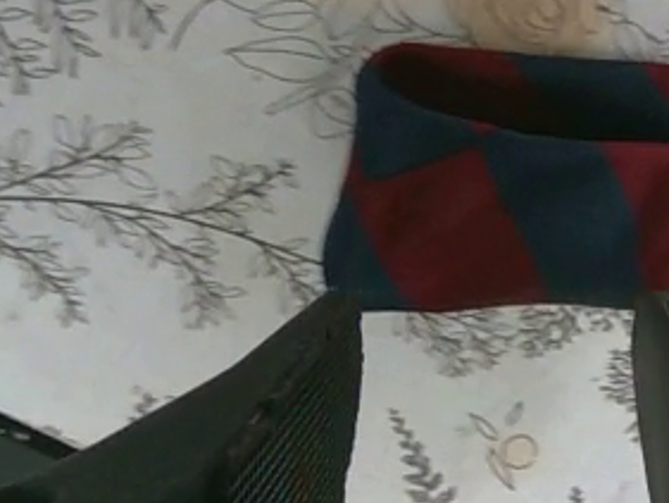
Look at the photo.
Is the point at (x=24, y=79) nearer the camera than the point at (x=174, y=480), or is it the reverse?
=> point at (x=174, y=480)
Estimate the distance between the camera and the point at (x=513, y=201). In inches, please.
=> 7.6
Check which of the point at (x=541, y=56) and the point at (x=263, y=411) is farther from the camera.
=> point at (x=541, y=56)
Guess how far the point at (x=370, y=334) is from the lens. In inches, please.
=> 7.9
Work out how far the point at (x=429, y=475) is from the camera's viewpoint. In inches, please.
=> 8.2
